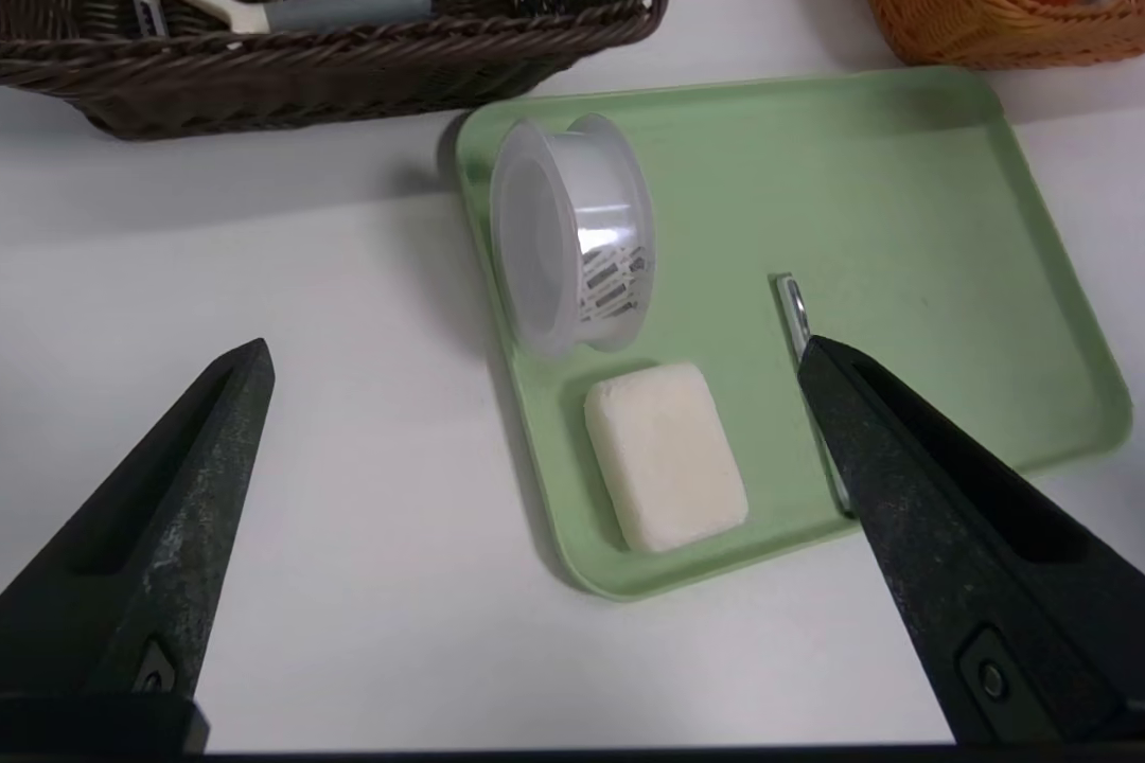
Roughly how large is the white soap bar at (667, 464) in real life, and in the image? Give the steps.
Real size ≈ 8.3 cm
Opposite edges: (637, 372), (693, 541)
Size in pixels = sqrt((693 - 637)^2 + (541 - 372)^2) = 178 px
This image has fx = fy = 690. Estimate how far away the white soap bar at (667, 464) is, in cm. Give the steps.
Distance from the camera = focal length * real size / size in pixels = 690 * 8.3 / 178 = 32.2 cm
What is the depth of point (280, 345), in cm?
33.0
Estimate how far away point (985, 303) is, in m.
0.420
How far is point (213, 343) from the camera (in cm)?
32.4
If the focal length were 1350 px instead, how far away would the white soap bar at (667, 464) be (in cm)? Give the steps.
Distance from the camera = focal length * real size / size in pixels = 1350 * 8.3 / 178 = 62.9 cm
